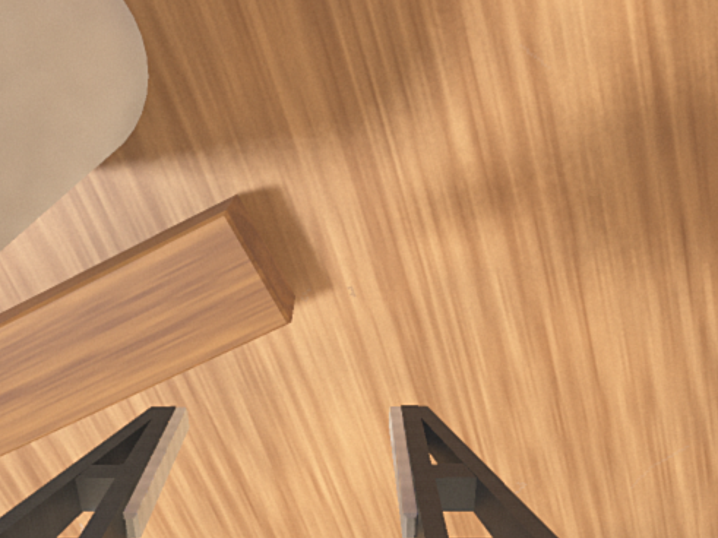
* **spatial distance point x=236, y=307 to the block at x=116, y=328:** 3.3 centimetres.
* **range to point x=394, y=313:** 17.7 centimetres.
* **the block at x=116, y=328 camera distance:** 15.2 centimetres.
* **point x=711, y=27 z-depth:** 15.2 centimetres.
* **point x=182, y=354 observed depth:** 15.5 centimetres.
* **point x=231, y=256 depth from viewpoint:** 14.6 centimetres.
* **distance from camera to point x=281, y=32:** 14.6 centimetres.
